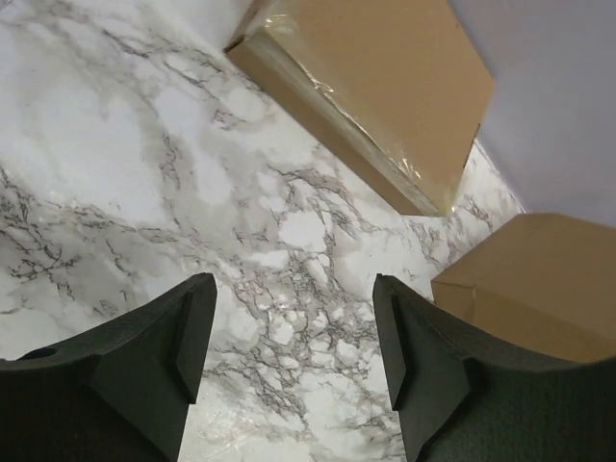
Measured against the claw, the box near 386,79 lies right.
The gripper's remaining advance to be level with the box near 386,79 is 238 millimetres.
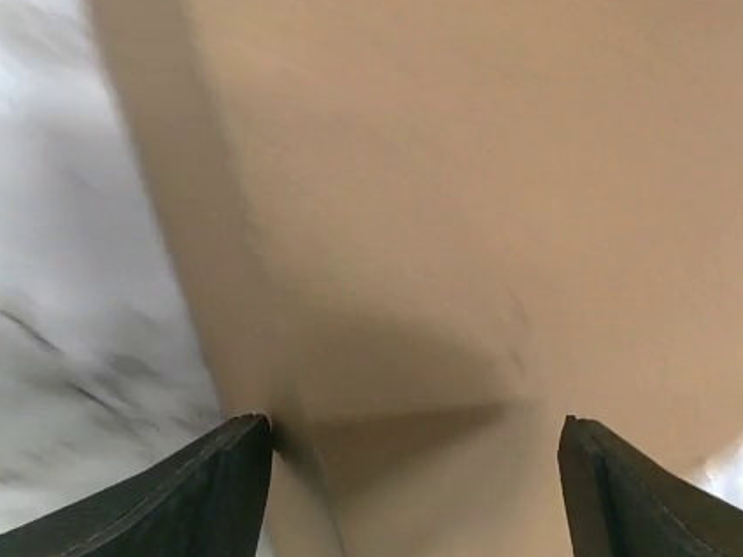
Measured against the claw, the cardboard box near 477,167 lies right.
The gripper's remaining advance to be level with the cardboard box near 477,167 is 36 millimetres.
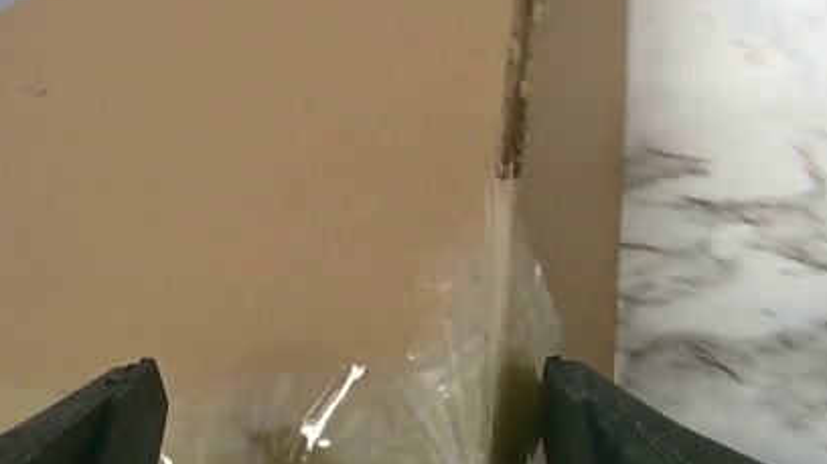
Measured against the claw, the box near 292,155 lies left.
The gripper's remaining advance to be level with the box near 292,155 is 63 millimetres.
